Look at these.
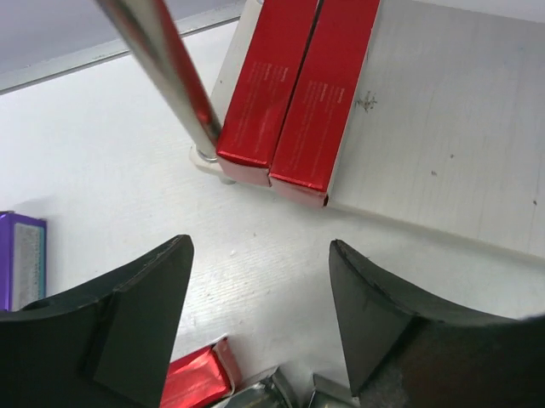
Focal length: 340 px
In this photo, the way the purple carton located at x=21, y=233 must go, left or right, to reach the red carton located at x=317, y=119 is right.
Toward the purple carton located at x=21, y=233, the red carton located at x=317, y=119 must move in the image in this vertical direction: down.
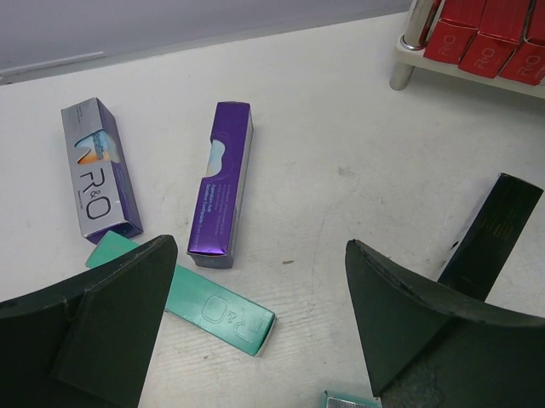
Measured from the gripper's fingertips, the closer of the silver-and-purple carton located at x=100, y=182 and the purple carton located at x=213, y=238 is the purple carton.
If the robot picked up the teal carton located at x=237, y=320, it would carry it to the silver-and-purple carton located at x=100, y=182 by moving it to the left in the frame.
